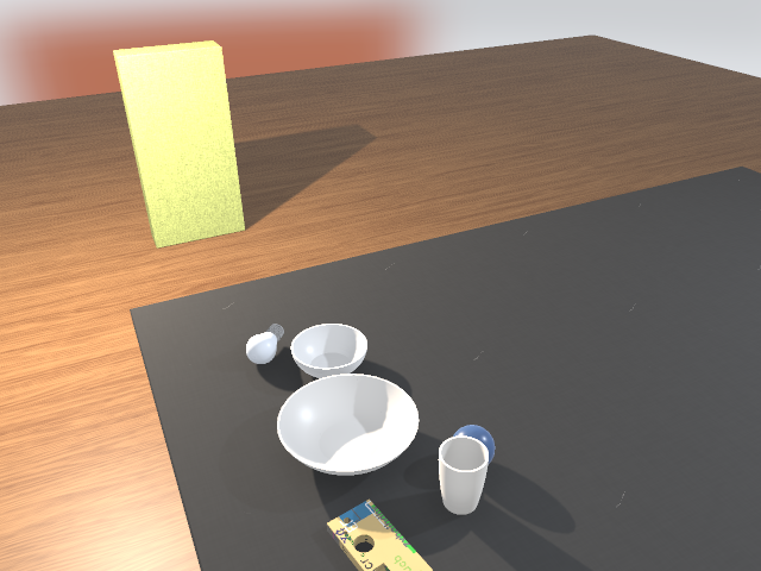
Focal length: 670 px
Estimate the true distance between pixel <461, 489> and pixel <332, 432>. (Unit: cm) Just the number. 22.0
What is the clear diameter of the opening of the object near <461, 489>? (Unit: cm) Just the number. 5.2
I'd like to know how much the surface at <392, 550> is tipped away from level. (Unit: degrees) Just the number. 0
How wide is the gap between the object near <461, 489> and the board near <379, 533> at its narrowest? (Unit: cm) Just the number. 7.0
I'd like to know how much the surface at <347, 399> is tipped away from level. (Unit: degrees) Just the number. 43
